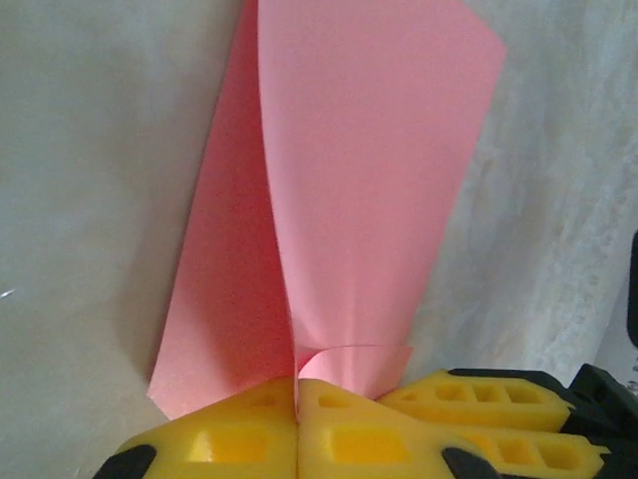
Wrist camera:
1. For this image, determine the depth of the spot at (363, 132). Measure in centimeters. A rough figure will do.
11 centimeters
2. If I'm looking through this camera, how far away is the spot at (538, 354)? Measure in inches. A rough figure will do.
13 inches
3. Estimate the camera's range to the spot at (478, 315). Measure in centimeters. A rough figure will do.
21 centimeters
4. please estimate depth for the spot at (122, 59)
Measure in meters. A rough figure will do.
0.06 meters
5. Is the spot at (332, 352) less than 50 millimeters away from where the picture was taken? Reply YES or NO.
NO
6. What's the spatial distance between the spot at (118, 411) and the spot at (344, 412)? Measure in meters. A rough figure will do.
0.04 meters
